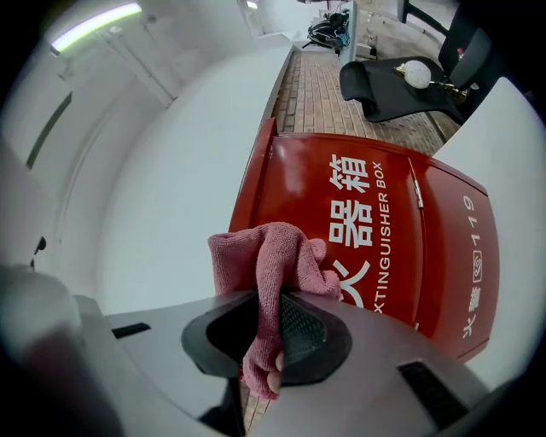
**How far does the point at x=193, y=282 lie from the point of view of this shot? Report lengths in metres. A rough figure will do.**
Somewhere near 0.39 metres.

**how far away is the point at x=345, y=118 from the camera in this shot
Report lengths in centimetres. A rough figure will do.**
Around 59 centimetres.

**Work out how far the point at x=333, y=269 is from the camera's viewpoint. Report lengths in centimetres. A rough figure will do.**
Somewhere near 10 centimetres.

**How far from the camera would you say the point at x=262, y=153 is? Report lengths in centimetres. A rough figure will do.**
14 centimetres, roughly.

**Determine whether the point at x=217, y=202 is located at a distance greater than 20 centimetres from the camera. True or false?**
True.

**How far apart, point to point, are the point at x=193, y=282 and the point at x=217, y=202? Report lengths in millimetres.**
Roughly 297 millimetres in a straight line.

